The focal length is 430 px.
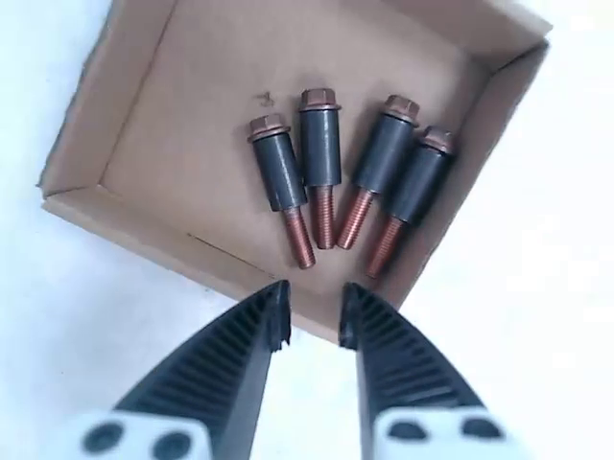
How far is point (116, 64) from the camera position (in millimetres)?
179

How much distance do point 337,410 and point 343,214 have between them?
0.347 feet

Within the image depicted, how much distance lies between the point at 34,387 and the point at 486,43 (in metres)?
0.27

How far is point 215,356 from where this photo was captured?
0.10 metres

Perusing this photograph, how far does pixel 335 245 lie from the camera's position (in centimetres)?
21.0

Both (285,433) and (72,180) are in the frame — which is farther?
(285,433)

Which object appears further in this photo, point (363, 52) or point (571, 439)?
point (571, 439)

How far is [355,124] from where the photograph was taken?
0.655 feet

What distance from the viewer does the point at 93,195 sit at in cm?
19.6

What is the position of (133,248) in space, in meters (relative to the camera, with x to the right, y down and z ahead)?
(-0.075, 0.008, 0.178)

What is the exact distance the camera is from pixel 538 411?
0.748 feet

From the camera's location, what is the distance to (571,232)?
211mm

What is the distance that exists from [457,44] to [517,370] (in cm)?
16.3

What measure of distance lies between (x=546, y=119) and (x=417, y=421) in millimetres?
177

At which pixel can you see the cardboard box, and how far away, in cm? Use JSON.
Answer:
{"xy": [183, 106], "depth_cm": 19.9}

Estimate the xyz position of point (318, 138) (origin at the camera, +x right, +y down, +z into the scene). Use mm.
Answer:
(1, -39, 185)

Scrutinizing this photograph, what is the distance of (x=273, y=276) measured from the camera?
0.698 ft
